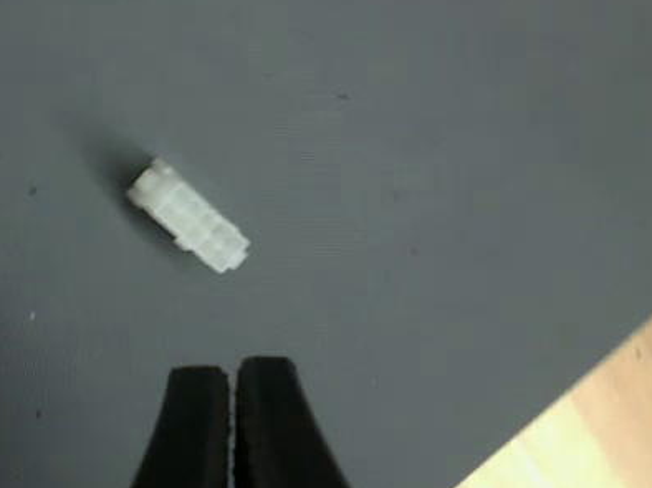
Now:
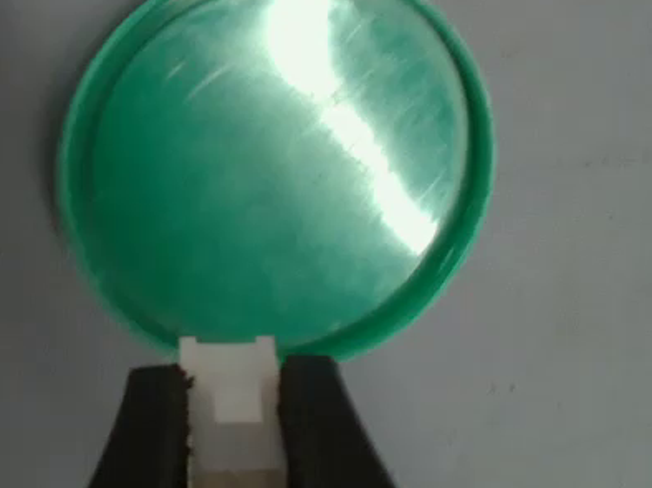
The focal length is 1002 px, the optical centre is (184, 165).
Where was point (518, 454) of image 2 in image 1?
[323, 33]
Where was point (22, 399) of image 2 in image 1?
out of view
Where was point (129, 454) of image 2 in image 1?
on the gripper
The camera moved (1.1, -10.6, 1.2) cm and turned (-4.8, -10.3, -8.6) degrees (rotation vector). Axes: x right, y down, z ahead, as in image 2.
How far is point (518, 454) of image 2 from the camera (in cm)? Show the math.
Same point in image 1: (323, 33)
Lens distortion: small
Corrected for the turn = (323, 33) rotated by (4.8, 10.3, 8.6) degrees = (542, -24)
Disparity in y = -24 - 454 = -478 px
Pixels from centre = -24 - 165 = -189 px
Depth = (focal length × move down - pixels from centre × move ahead) / disparity = (1002 × (-10.6) - (-189) × 1.2) / (-478) = (-10621.2 - (-226.8)) / (-478) = -10394.4 / (-478) = 21.7 cm
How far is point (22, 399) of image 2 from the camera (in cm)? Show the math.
Same point in image 1: out of view, so can't triangulate
Estimated depth ≈ 20.8 cm
